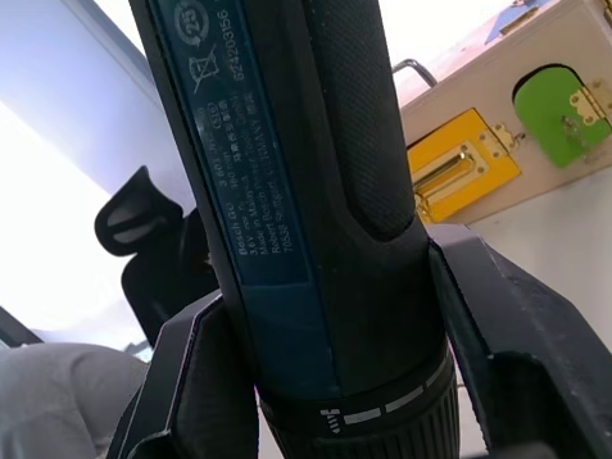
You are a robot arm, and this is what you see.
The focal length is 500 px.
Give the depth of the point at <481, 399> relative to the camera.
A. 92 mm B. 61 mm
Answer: B
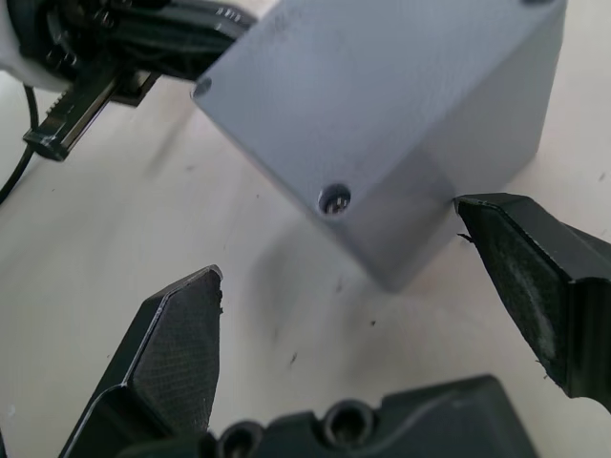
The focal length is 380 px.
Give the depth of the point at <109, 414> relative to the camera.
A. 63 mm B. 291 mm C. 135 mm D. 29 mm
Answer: A
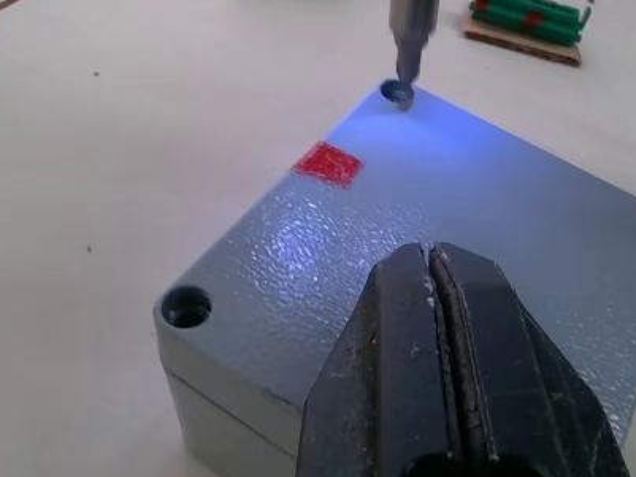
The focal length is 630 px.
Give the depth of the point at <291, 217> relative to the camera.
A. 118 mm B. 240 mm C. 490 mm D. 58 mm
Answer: A
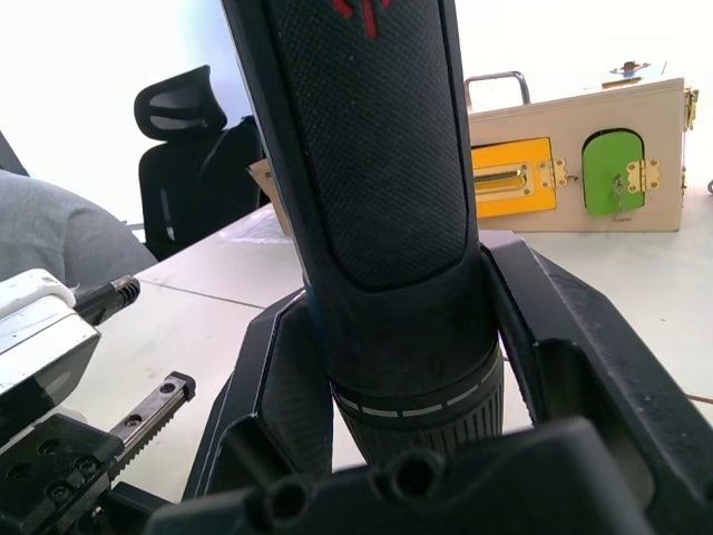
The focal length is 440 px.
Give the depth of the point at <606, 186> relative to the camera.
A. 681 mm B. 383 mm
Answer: B
